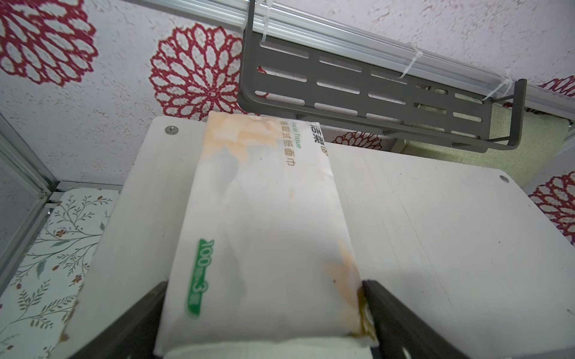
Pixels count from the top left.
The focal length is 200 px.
Can you estimate how far the shelf located at (410,94) is from the white pack located at (263,201)? Answer in inches.
Answer: 13.2 inches
what is distance of the shelf located at (410,94) to the camera
Answer in inches.
Answer: 12.3 inches
Give me the depth of the white pack located at (263,201). Answer in inches.
Answer: 3.9 inches
How far from the camera would you say the surface at (194,32) is? Answer in inches.
Answer: 11.8 inches
Is it the case that the surface at (417,296) is closer to the camera than the surface at (50,56)? Reply YES or NO.
Answer: YES
Which of these two is further from the camera: the surface at (385,240), the surface at (121,68)?
Answer: the surface at (121,68)
How far from the camera would you say the surface at (457,118) is? Answer in inches.
Answer: 12.9 inches
Please determine how far apart the surface at (457,118) and the surface at (417,296) are. Answer in inches.
Answer: 12.2 inches
